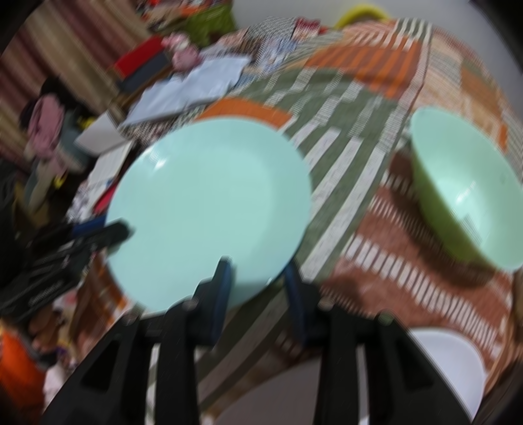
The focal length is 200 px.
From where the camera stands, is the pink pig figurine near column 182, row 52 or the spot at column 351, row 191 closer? the spot at column 351, row 191
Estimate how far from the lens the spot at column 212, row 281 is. 4 in
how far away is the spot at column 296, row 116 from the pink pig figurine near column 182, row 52 32 in
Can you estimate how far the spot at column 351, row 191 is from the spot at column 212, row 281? 4 in
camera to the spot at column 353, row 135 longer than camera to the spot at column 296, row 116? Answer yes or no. no
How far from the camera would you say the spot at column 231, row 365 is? 4 in
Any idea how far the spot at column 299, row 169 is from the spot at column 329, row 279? 3 in
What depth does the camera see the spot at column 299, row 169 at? 6 in
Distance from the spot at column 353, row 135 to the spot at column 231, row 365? 8 in
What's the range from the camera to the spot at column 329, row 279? 4 in
